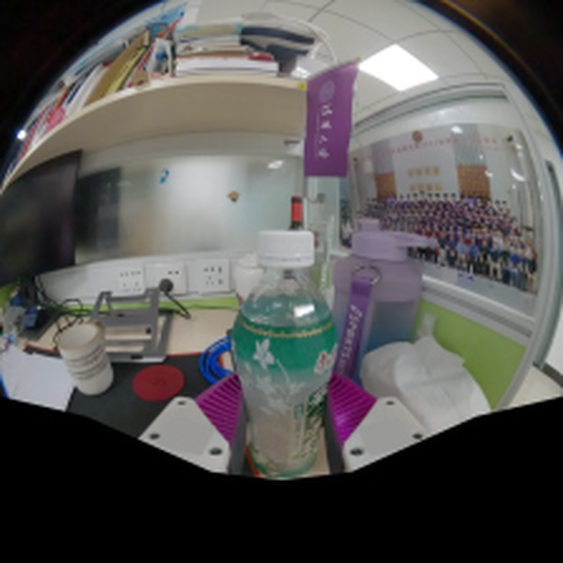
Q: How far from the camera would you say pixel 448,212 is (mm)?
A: 186 mm
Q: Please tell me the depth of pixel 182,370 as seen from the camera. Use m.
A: 0.303 m
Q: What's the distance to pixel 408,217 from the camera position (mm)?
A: 249 mm
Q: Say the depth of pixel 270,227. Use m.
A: 0.583 m
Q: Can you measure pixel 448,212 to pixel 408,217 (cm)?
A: 6.7 cm
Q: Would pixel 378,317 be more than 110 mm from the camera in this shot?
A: Yes
